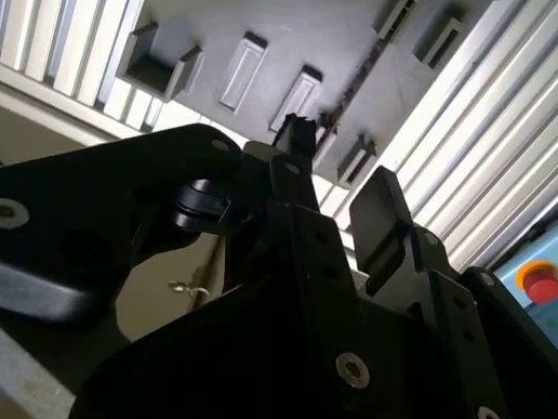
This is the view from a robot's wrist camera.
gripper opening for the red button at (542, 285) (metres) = 0.028
